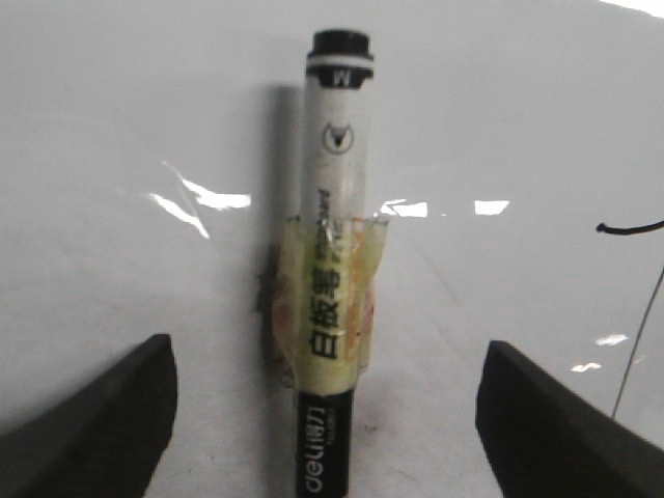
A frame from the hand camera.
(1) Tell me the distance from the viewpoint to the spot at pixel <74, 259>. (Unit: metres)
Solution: 0.118 metres
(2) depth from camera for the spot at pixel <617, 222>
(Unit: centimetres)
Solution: 19.9 centimetres
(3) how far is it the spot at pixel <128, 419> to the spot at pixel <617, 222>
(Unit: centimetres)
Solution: 18.6 centimetres
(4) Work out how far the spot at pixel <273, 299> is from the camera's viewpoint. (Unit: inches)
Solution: 5.2 inches
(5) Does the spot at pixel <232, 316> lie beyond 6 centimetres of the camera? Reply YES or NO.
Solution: YES
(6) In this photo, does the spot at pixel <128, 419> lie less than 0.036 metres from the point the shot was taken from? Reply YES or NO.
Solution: NO
